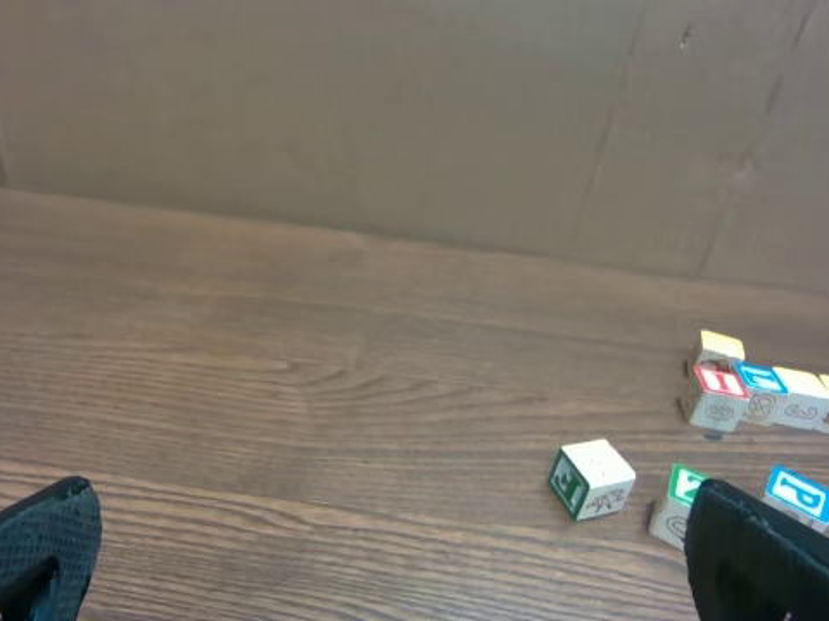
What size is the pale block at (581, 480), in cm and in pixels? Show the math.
Physical span: about 4.5 cm
Edge pixels: (552, 487), (633, 470)
Span in the image = sqrt((633 - 552)^2 + (487 - 470)^2) = 83 px
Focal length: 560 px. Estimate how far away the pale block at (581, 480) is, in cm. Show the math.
Distance = focal length * physical span / span in the image = 560 * 4.5 / 83 = 30.4 cm
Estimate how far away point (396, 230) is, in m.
0.618
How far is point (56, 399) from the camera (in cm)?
34.3
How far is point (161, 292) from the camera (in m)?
0.465
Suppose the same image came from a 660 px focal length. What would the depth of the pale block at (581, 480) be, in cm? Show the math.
Distance = focal length * physical span / span in the image = 660 * 4.5 / 83 = 35.8 cm
